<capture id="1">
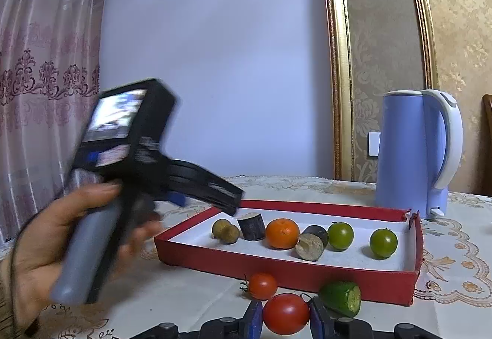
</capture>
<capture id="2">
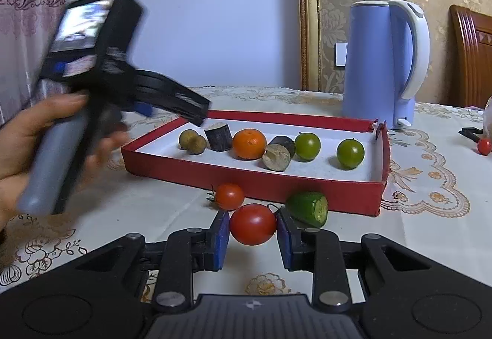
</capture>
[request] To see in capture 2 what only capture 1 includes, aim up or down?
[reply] up
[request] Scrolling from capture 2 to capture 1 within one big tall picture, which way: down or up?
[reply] up
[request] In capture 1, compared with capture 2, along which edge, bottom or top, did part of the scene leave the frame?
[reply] bottom
